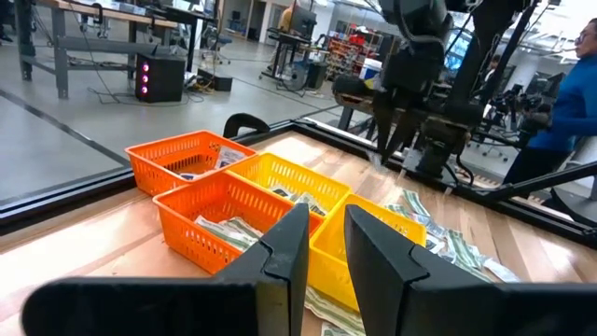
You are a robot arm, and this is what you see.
| the orange basket located at <185, 153> depth along approach from fingertips (centimeters) | 35.7 |
| lateral gap from the fingertips to the orange basket located at <185, 153> (centimeters; positive means right) | -19.3 |
